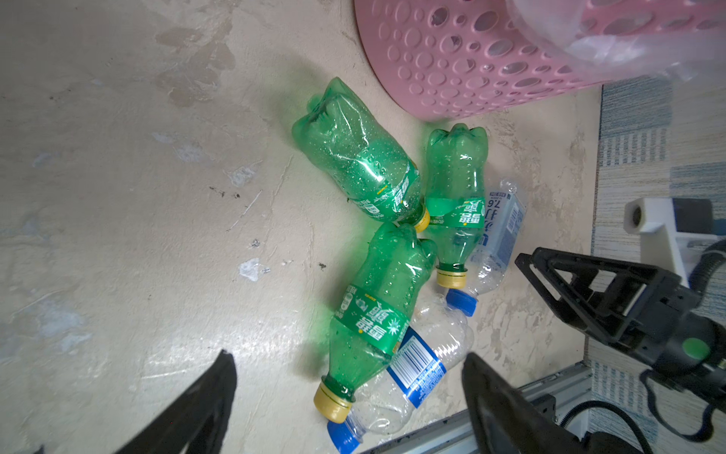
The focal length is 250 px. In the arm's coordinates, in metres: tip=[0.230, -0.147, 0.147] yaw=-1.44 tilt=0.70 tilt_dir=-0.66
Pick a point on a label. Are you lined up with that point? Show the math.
Label: pixel (366, 314)
Where the gripper would land, going straight down: (262, 286)
Error right in the picture ≈ 0.069 m
Error up in the picture ≈ -0.018 m
Picture right, in the arm's axes = (cos(yaw), sin(yaw)) = (cos(-1.44), sin(-1.44)) = (0.130, -0.991)
Picture up, in the arm's axes = (-sin(yaw), cos(yaw)) = (0.991, 0.130)
Move = error right * picture right + error up * picture up = 0.069 * (0.130, -0.991) + (-0.018) * (0.991, 0.130) = (-0.009, -0.071) m
Target = tip + move = (0.230, -0.147) + (-0.009, -0.071) = (0.221, -0.218) m
Length of the move = sqrt((-0.009)^2 + (-0.071)^2) = 0.072 m
Lined up (within 0.02 m)? 0.072 >= 0.02, so no
